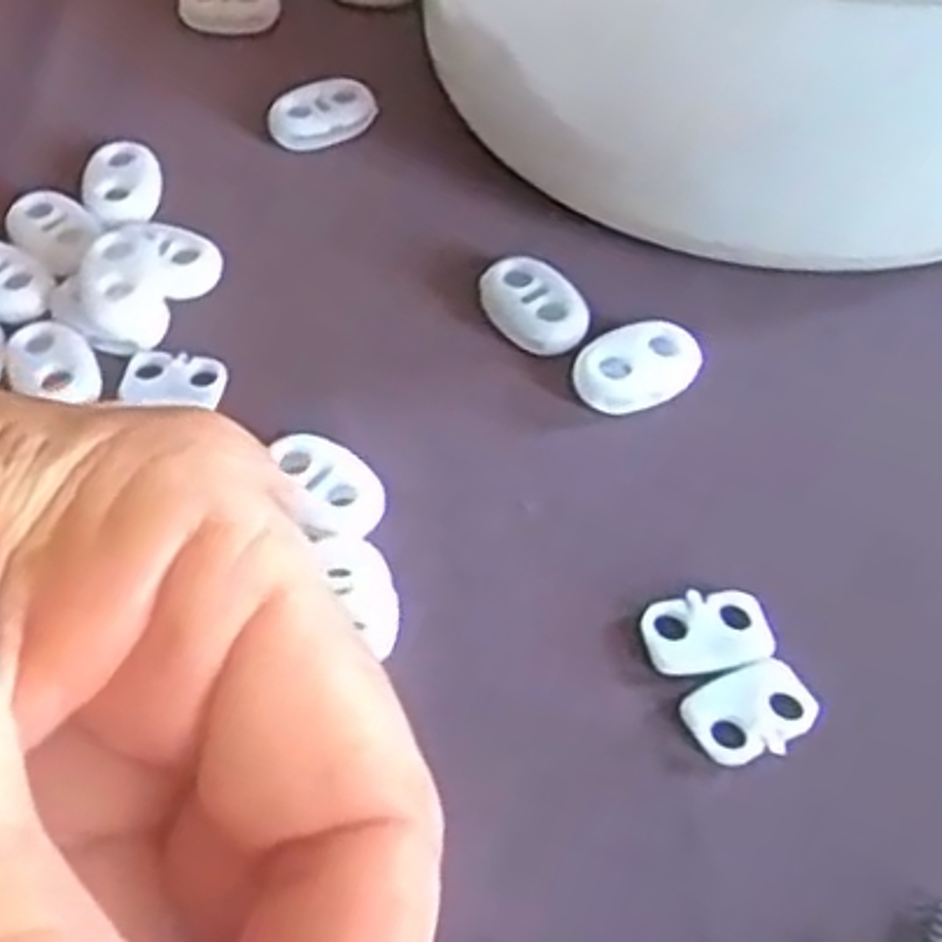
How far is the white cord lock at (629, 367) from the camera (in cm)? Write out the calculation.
Edge pixels: (573, 387), (699, 345)
Physical size ≈ 2.3 cm
Size in the image = sqrt((699 - 573)^2 + (387 - 345)^2) = 133 px
Focal length ≈ 1300 px
Distance = focal length * physical size / size in the image = 1300 * 2.3 / 133 = 22.5 cm
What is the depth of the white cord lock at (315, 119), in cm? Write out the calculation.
Edge pixels: (266, 129), (376, 99)
Physical size ≈ 2.4 cm
Size in the image = sqrt((376 - 266)^2 + (129 - 99)^2) = 114 px
Distance = focal length * physical size / size in the image = 1300 * 2.4 / 114 = 27.4 cm
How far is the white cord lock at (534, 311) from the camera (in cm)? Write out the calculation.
Edge pixels: (491, 264), (575, 348)
Physical size ≈ 2.1 cm
Size in the image = sqrt((575 - 491)^2 + (348 - 264)^2) = 119 px
Distance = focal length * physical size / size in the image = 1300 * 2.1 / 119 = 22.9 cm
